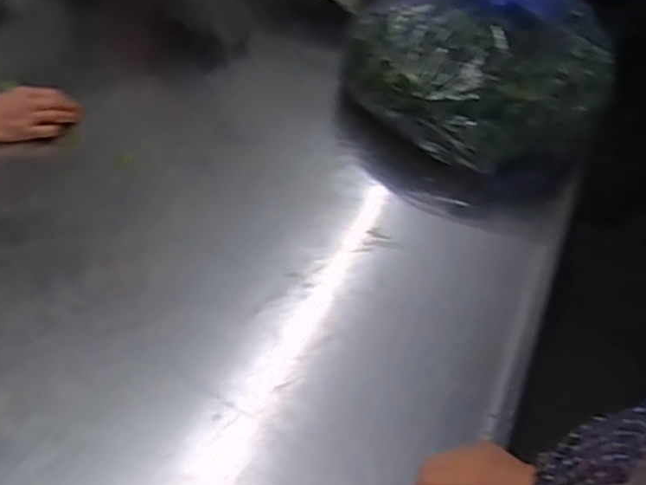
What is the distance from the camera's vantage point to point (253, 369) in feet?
2.221

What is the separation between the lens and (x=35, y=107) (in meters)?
0.924

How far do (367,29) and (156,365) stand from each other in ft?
1.920

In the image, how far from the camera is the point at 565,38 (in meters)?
0.904

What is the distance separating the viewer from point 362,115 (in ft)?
3.295

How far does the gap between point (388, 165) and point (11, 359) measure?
2.072ft

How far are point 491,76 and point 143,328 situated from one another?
568 mm

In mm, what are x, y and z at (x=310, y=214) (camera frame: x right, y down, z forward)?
(-18, -39, 833)

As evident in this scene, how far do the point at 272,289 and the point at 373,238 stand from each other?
0.545 ft

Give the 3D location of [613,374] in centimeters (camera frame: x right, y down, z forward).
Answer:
(93.2, 42.3, 188.5)

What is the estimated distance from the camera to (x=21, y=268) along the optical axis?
79.8cm

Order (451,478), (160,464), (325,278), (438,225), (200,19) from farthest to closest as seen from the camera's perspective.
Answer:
(200,19), (438,225), (325,278), (160,464), (451,478)

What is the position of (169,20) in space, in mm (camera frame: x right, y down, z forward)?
(-289, -417, 1137)

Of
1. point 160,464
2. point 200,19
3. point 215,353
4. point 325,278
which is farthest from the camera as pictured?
point 200,19

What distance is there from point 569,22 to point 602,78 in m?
0.110

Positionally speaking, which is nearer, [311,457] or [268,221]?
[311,457]

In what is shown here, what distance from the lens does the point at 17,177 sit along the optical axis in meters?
0.915

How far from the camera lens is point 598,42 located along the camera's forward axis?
93.1cm

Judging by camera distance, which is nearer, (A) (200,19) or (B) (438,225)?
(B) (438,225)

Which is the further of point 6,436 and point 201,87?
point 201,87

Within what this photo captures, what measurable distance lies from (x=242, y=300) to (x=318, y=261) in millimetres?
116

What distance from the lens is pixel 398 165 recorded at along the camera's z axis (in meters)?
1.019

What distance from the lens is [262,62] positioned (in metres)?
1.204
